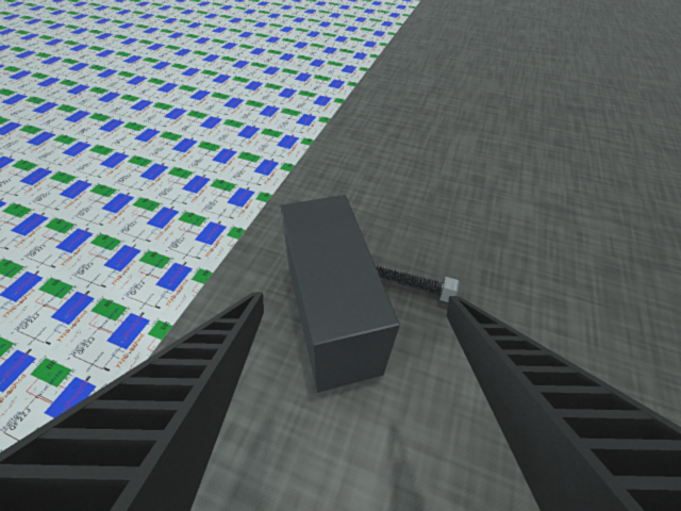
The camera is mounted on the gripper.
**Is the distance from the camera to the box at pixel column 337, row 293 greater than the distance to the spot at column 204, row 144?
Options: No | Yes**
No

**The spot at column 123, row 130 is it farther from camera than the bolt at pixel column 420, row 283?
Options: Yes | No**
Yes

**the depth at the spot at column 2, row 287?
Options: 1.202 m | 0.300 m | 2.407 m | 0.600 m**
1.202 m

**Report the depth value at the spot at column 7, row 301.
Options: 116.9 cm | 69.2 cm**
116.9 cm

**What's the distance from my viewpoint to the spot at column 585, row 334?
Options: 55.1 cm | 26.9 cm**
26.9 cm

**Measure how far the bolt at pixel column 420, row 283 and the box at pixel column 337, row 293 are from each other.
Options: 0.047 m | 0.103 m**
0.103 m

